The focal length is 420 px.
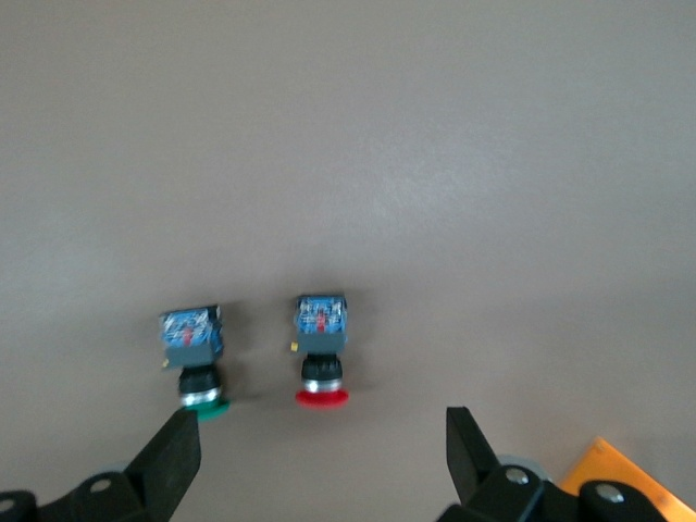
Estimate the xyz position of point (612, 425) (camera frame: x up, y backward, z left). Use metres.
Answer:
(-0.125, -0.320, -0.202)

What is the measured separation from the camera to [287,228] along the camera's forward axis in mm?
313

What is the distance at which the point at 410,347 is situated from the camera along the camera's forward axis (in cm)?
31.8

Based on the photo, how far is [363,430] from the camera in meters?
0.32

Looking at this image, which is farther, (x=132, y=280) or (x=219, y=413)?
(x=132, y=280)

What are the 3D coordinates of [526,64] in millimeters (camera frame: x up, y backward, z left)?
(144, -304, -128)

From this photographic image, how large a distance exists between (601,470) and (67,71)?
0.48 metres

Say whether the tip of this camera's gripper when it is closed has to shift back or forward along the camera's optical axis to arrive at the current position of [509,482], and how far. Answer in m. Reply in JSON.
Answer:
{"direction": "back", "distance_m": 0.062}

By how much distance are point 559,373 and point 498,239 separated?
0.11 metres

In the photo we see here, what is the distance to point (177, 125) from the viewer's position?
0.31 metres

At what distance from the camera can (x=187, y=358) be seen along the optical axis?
293mm

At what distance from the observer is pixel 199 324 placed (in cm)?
29.3

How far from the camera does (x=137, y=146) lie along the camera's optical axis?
0.31 metres

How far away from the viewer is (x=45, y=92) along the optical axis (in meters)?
0.31

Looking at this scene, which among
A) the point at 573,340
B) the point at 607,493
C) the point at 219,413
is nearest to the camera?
the point at 607,493

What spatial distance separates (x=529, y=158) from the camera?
308 mm

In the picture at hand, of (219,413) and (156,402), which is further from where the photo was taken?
(156,402)

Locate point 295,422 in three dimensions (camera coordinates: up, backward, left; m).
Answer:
(-0.123, -0.323, 0.042)

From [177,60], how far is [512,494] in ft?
1.09

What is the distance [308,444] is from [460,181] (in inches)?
9.09

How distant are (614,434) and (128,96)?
447 mm

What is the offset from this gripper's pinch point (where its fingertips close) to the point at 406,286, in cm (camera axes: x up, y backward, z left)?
(4.2, -15.2, -5.2)

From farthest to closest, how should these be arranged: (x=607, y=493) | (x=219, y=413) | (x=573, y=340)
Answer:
(x=573, y=340) > (x=219, y=413) > (x=607, y=493)

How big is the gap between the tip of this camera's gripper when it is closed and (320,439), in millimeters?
178

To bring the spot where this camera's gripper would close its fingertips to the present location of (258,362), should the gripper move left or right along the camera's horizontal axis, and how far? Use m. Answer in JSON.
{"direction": "left", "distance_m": 0.059}

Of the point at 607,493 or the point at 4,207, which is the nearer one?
the point at 607,493

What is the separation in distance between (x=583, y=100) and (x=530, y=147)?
0.168 feet
